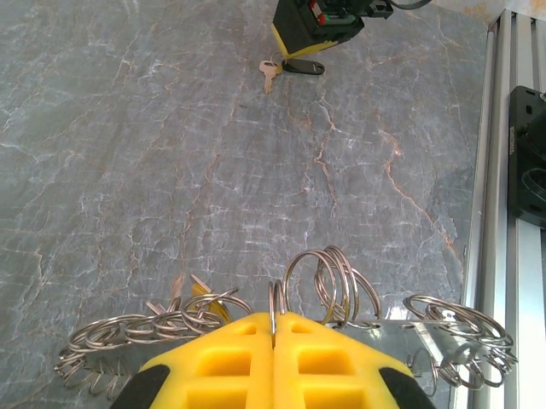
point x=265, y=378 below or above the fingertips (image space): below
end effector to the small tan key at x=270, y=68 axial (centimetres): 32
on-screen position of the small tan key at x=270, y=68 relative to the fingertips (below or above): above
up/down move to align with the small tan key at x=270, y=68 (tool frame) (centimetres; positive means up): 5
